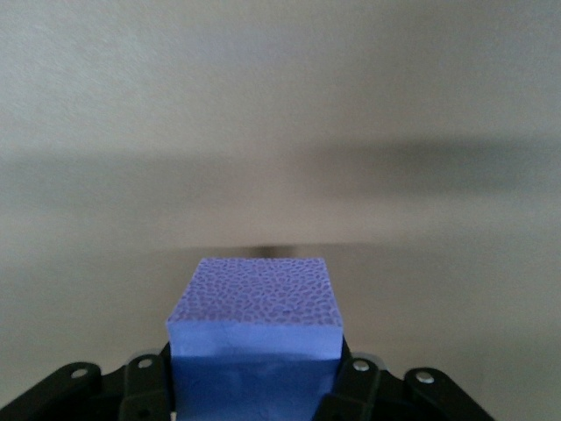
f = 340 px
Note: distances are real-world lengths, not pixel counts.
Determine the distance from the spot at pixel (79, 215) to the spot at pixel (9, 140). distance from the spot at pixel (79, 215) to the spot at pixel (9, 140) is roughly 5.0 cm
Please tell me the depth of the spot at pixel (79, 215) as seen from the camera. The distance between the lens and the spot at pixel (79, 215) is 18.7 cm.
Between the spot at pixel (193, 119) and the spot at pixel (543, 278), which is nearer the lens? The nearer to the camera, of the spot at pixel (543, 278) and the spot at pixel (193, 119), is the spot at pixel (193, 119).
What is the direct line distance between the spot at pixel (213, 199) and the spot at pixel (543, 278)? Between the spot at pixel (213, 199) and the spot at pixel (543, 278), the distance is 20.7 cm.
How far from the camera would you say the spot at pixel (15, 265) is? From the lens, the spot at pixel (15, 265) is about 19.4 cm away.
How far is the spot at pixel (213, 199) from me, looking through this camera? In camera coordinates, the spot at pixel (213, 199) has a depth of 18.7 cm.
